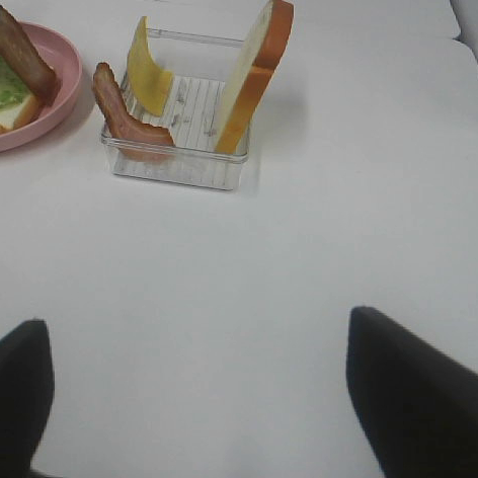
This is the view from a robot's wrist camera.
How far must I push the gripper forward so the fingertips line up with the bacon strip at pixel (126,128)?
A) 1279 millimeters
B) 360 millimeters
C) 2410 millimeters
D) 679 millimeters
B
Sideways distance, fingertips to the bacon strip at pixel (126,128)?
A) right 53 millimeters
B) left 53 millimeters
B
